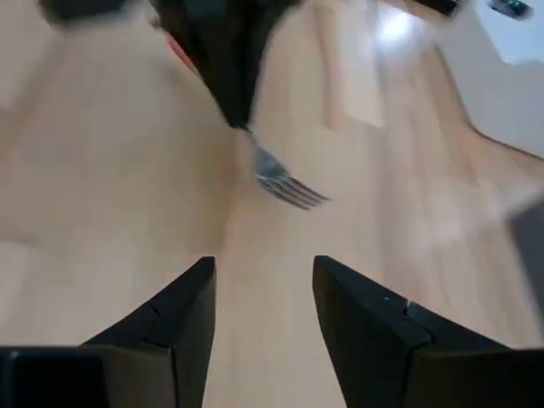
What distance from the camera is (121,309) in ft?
0.553

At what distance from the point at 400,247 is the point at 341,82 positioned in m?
0.170

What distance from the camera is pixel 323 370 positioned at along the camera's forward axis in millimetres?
197

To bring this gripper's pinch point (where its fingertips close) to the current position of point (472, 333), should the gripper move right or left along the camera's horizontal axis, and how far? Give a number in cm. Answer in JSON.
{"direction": "right", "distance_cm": 3.5}

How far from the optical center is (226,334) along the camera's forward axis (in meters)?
0.184

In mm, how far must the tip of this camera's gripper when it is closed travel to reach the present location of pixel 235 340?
92

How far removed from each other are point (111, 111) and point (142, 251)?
0.098 m

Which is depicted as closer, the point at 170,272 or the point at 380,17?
the point at 170,272

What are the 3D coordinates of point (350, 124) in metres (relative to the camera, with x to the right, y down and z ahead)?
(0.066, -0.069, 0.325)

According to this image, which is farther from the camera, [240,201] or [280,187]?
[280,187]

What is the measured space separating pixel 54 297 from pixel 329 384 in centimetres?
14.3

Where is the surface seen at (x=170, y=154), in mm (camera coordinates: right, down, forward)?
(-64, -31, 228)

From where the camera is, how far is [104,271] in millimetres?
174

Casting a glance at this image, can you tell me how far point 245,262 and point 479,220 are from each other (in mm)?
223

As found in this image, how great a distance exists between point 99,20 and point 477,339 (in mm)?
166

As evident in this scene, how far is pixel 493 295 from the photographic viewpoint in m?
0.284

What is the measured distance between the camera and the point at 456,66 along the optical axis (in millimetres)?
453

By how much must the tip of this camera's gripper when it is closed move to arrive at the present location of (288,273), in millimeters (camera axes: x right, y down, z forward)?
(9, 22, 109)

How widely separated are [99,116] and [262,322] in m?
0.158

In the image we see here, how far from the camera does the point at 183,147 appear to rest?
23.5cm

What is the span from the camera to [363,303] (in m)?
0.078

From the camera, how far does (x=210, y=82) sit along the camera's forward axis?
0.221 m

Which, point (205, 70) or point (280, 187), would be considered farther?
point (280, 187)

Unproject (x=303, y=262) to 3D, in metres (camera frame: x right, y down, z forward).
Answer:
(0.018, 0.036, 0.228)

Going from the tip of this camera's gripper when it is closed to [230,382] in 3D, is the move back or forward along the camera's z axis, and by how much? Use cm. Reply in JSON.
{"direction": "forward", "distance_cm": 6.4}

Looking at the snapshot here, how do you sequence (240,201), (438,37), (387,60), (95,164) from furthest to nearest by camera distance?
(438,37), (387,60), (240,201), (95,164)

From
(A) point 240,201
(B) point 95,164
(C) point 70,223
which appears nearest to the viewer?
(C) point 70,223
